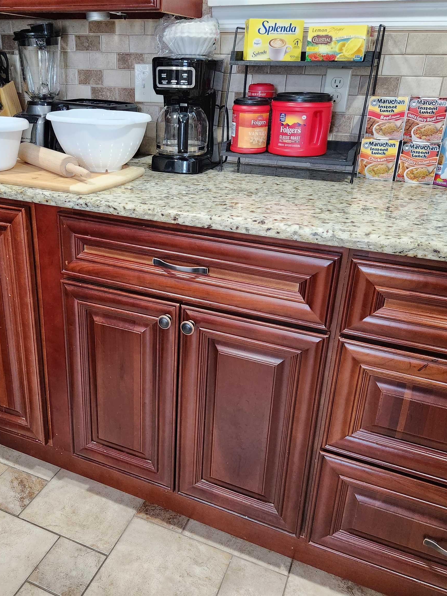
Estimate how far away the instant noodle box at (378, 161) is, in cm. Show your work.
Opposite edges: (377, 139), (377, 179)
Real span ~ 11.2 cm
Span in pixels = 179 - 139 = 40 px
Focal length ~ 530 px
Depth = focal length * real span / span in pixels = 530 * 11.2 / 40 = 148.4 cm
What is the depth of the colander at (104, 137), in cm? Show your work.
Opposite edges: (47, 114), (149, 121)
Real span ~ 27.6 cm
Span in pixels = sqrt((149 - 47)**2 + (121 - 114)**2) = 102 px
Depth = focal length * real span / span in pixels = 530 * 27.6 / 102 = 143.4 cm
